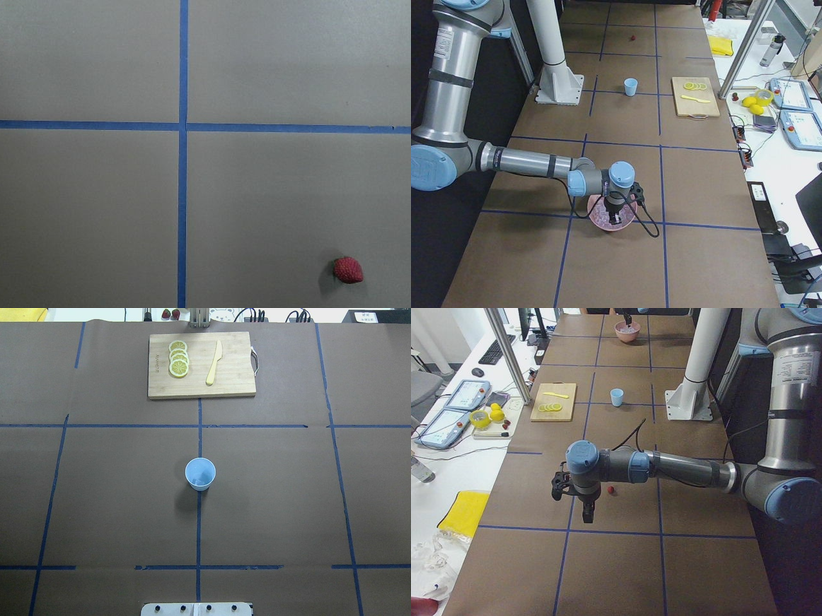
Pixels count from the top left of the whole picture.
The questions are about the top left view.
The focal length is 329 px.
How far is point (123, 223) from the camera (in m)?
0.396
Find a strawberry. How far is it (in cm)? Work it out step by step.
Pixel: (348, 270)
Endpoints: (347, 256), (347, 283)
Size in pixels = 283 - 256 = 27 px
True size ≈ 3.0 cm
Depth = focal length * true size / size in pixels = 329 * 3.0 / 27 = 36.6 cm
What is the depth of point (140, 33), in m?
0.402
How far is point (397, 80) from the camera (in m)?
0.414
